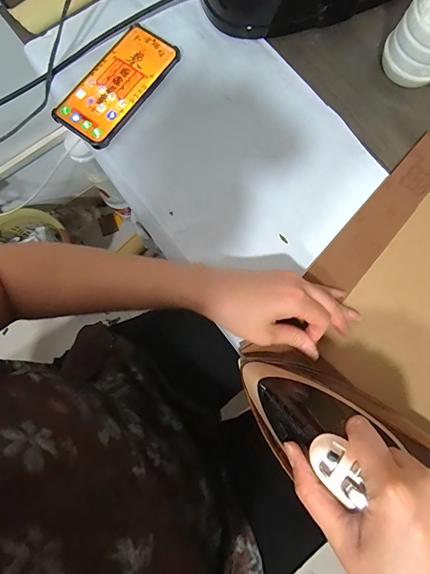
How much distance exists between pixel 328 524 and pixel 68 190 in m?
0.972

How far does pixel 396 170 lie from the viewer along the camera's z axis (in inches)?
15.23

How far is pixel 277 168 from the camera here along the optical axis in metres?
0.389

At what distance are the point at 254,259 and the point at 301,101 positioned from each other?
204 millimetres

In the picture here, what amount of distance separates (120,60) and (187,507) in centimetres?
49.2

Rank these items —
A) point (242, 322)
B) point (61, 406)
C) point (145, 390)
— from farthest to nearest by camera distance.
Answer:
1. point (145, 390)
2. point (242, 322)
3. point (61, 406)

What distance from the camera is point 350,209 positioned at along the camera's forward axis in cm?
39.2

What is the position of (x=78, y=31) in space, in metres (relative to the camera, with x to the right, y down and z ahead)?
(-0.183, -0.340, 0.408)

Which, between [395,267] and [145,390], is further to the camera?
[145,390]

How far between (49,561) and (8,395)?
3.84 inches

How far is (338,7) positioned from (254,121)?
190 mm

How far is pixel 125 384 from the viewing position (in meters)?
0.486

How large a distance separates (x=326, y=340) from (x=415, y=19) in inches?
13.75

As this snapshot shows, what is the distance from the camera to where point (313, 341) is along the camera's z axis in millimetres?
362

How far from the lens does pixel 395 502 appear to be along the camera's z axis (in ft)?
0.727

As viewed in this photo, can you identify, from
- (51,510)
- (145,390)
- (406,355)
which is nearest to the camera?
(51,510)

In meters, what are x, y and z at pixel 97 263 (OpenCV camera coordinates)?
(-0.116, -0.027, 0.343)

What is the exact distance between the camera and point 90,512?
0.250 m

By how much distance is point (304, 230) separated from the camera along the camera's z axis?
393 mm

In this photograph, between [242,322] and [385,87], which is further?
[385,87]

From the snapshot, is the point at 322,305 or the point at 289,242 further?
the point at 289,242

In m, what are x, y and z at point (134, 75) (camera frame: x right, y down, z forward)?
(-0.101, -0.266, 0.393)

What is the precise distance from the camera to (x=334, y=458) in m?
0.258
